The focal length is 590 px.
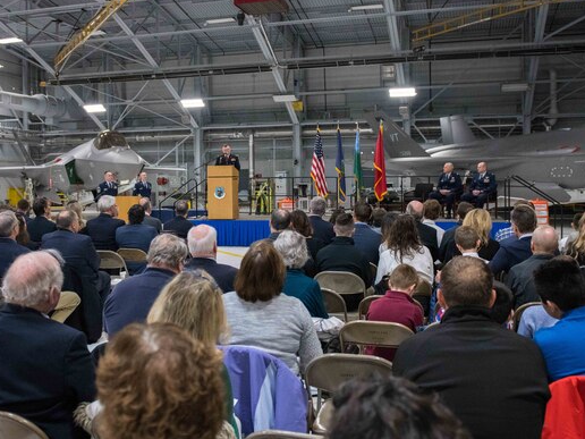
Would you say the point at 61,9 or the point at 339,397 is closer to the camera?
the point at 339,397

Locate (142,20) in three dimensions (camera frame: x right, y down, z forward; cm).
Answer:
(-563, -743, 2165)

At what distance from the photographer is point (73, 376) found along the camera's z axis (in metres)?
2.18

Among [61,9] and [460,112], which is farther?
[460,112]

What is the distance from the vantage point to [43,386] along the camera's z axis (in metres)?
2.17

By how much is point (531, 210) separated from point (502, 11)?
1741 cm

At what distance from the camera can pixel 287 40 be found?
23.1 metres

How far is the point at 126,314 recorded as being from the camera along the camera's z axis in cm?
338

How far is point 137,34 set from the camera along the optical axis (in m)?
20.0

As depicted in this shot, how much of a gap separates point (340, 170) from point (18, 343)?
1299cm

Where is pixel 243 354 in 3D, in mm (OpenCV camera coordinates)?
(-207, 562, 2450)

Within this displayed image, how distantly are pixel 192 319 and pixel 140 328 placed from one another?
0.88 m

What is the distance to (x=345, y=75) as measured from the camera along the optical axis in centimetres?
2462

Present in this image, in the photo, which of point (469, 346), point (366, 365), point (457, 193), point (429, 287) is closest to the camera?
point (469, 346)

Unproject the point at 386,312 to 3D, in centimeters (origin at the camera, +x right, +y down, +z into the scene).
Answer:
(59, 58, 372)

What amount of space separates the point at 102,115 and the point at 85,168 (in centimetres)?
903

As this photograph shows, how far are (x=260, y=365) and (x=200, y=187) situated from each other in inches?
922

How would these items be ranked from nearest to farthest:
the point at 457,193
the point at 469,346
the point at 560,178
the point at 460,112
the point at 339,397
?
1. the point at 339,397
2. the point at 469,346
3. the point at 457,193
4. the point at 560,178
5. the point at 460,112

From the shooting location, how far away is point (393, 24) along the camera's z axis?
1768cm

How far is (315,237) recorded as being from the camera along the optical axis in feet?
22.0

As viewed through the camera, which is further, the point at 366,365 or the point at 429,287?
the point at 429,287

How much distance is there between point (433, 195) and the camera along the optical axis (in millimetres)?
14047

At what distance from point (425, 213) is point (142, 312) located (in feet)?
15.0
